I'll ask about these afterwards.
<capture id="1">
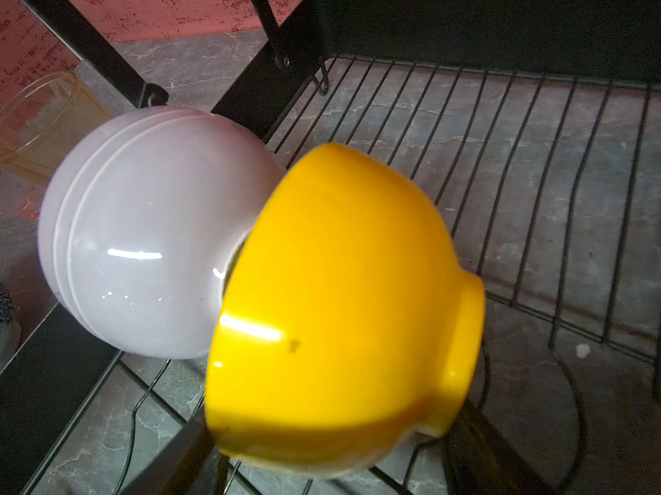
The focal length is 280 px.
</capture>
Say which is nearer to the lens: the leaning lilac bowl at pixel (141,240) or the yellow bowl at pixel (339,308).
The yellow bowl
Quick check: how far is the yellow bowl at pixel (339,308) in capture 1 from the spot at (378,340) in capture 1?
1.1 cm
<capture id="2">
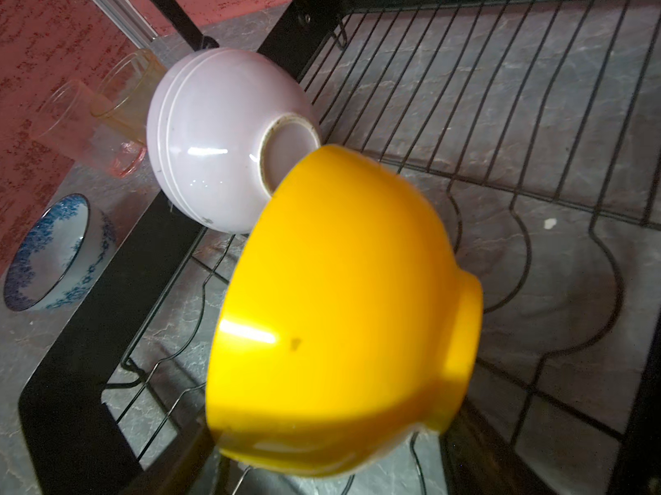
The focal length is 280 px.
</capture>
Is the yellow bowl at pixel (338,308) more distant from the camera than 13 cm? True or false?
False
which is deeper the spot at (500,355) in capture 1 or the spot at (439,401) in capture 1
The spot at (500,355) in capture 1
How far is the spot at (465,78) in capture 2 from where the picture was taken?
20.3 cm
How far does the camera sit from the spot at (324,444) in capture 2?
6.5 cm
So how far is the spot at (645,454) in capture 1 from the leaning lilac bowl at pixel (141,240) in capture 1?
21.3 cm
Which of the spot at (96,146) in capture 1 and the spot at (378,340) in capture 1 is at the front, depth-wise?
The spot at (378,340) in capture 1
